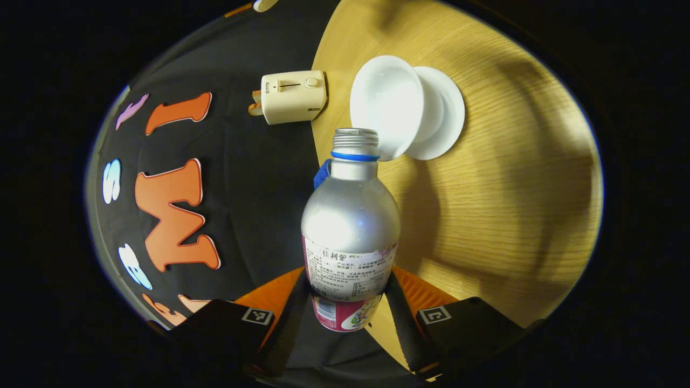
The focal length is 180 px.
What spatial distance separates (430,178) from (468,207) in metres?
0.051

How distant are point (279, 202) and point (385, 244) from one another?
475 millimetres

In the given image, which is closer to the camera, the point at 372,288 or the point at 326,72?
the point at 372,288

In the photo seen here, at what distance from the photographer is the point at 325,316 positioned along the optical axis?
0.108 meters

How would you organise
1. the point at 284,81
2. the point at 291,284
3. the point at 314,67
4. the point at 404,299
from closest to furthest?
the point at 404,299, the point at 291,284, the point at 284,81, the point at 314,67

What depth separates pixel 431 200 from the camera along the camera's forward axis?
6.23 inches

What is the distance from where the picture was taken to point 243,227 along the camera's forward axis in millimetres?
446

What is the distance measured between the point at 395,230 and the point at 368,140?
0.057m

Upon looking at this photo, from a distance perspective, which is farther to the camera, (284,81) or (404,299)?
(284,81)

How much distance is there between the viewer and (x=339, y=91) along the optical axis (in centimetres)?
29.8

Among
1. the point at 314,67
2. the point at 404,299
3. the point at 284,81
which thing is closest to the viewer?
the point at 404,299

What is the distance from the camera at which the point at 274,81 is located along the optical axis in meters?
0.290

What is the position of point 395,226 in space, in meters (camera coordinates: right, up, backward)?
(0.028, -0.019, -0.091)

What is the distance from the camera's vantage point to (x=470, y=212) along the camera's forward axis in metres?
0.115

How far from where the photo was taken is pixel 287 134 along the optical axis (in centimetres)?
51.0

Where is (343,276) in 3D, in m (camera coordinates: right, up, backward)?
(-0.001, -0.051, -0.087)

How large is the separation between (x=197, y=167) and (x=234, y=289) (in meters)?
0.461

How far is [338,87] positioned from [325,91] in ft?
0.195

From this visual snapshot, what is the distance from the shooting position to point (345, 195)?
8.6 cm

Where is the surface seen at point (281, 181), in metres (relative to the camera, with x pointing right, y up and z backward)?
(-0.199, 0.053, -0.517)

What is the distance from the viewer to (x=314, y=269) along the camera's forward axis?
0.095 metres

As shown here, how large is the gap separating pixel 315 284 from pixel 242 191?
0.468m

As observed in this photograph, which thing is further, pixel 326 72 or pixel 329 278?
pixel 326 72
